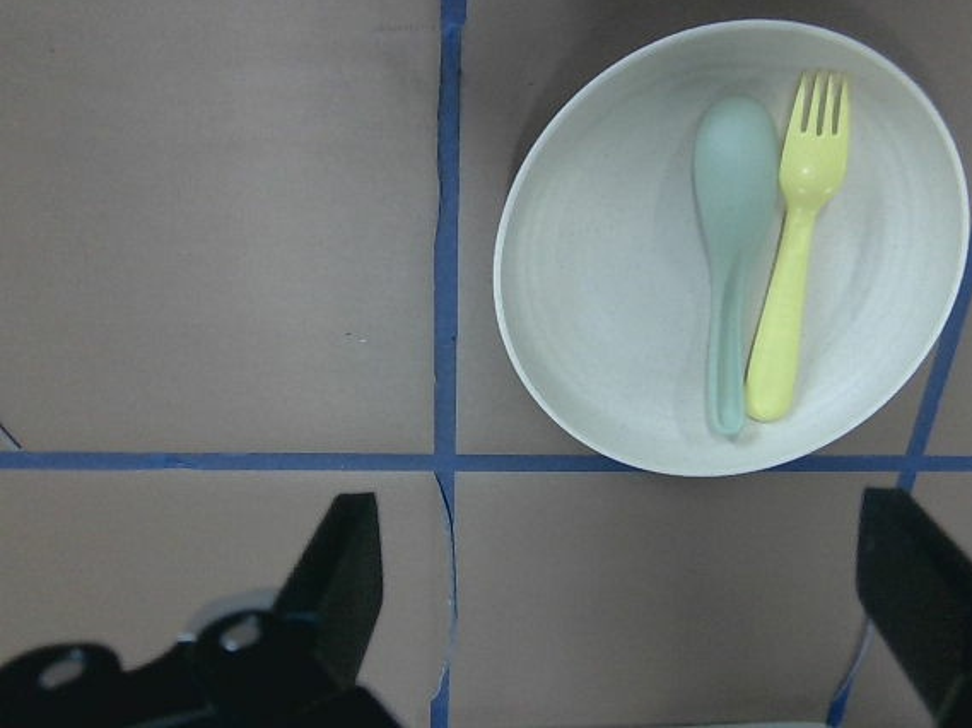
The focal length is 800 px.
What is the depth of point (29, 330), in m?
0.334
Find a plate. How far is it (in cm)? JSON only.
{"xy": [602, 287], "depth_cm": 35.3}
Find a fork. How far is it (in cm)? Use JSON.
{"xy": [817, 134], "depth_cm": 31.4}
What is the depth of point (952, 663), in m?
0.108
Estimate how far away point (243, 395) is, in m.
0.357
